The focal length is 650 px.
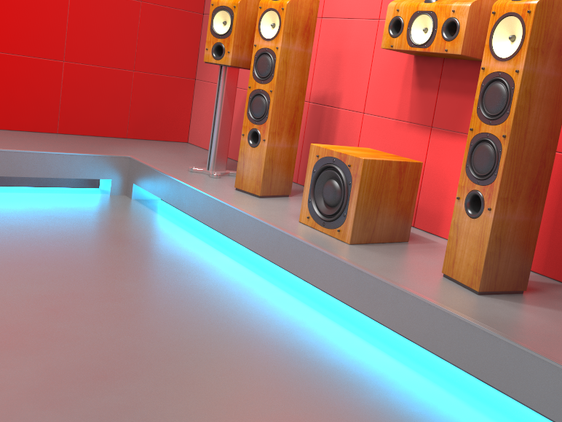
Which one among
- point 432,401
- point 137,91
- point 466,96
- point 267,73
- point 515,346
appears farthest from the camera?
point 137,91

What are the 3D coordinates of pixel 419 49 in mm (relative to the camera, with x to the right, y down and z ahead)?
(617, -719, 2820)

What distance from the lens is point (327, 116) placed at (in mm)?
3712

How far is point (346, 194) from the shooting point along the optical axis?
8.67ft

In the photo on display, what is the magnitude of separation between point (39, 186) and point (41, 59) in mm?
956

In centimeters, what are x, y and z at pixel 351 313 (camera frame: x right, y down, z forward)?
(28, 41, 259)

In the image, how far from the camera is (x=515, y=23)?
209cm

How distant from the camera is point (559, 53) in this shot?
2.08m

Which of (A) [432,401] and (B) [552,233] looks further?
(B) [552,233]

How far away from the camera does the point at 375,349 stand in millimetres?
2262

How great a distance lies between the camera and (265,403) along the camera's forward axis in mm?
1797

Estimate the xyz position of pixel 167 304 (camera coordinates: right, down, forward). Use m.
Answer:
(-0.41, 0.34, 2.41)

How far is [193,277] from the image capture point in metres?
2.75

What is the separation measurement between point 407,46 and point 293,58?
0.63 m

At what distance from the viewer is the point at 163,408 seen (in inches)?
67.1

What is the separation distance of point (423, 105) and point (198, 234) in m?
1.34

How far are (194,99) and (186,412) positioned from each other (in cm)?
367

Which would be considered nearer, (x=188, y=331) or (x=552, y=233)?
(x=188, y=331)

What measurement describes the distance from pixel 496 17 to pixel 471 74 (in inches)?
28.6

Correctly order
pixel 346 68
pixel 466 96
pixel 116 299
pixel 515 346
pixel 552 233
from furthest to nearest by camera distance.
pixel 346 68 > pixel 466 96 > pixel 552 233 > pixel 116 299 > pixel 515 346

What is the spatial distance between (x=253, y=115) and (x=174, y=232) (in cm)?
74

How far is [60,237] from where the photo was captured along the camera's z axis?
304 cm

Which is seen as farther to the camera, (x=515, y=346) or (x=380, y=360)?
(x=380, y=360)
